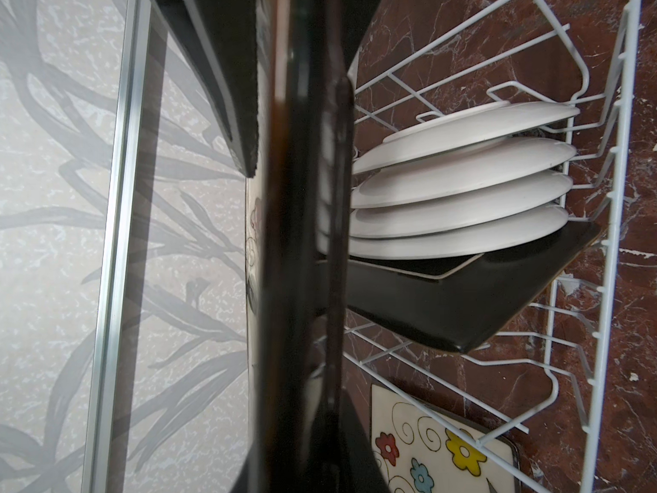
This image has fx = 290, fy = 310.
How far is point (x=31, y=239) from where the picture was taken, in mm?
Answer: approx. 371 millimetres
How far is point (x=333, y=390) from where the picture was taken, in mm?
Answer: approx. 73 millimetres
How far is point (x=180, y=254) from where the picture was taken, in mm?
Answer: approx. 474 millimetres
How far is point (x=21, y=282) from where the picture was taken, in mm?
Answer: approx. 369 millimetres
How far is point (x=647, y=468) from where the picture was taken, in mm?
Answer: approx. 237 millimetres
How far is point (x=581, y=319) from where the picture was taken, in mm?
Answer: approx. 272 millimetres
